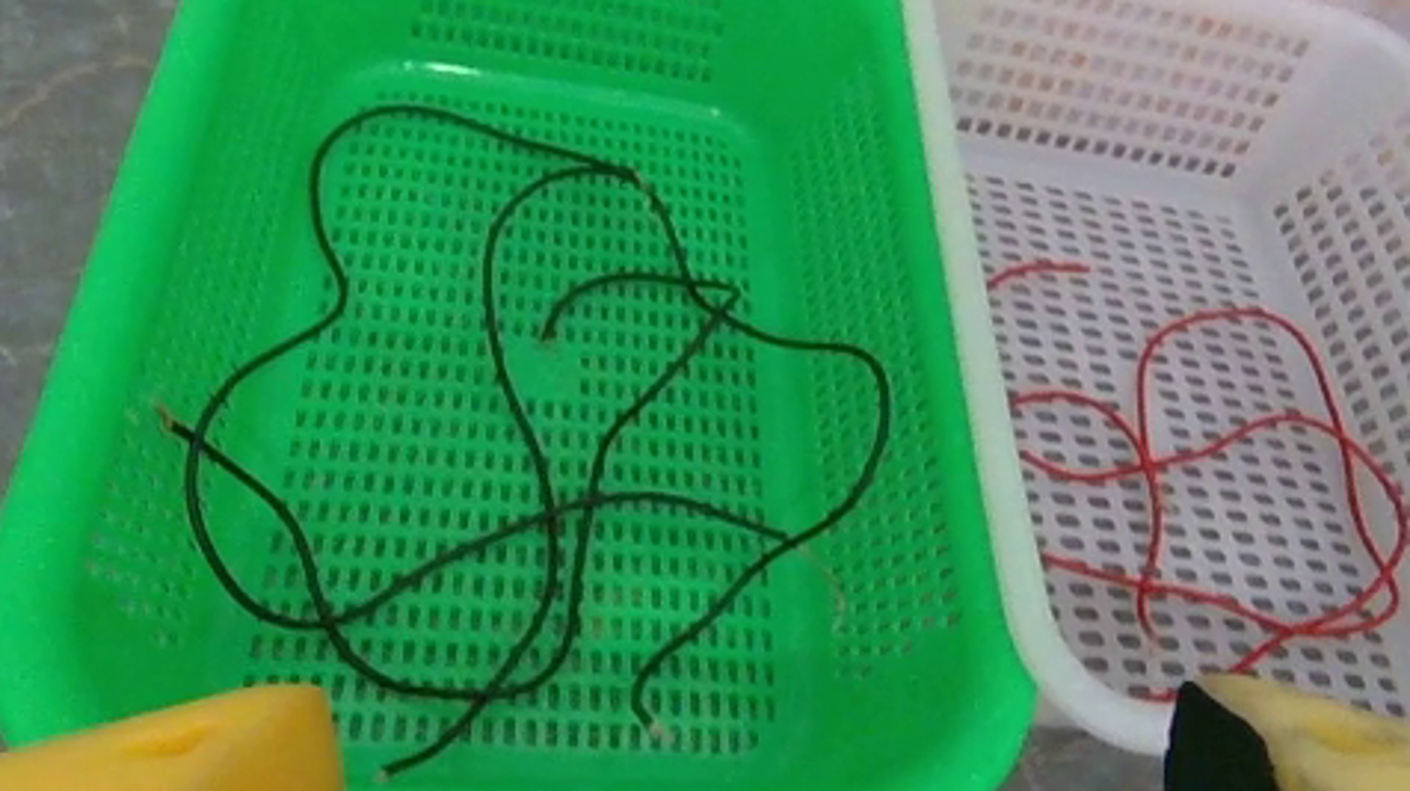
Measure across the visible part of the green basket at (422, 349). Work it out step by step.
True size ~ 25.7 cm
Edge pixels: (57, 349), (955, 349)
Apparent size = 955 - 57 = 898 px
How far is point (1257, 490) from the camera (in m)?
0.49
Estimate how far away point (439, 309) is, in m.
0.44
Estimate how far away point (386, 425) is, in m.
0.41
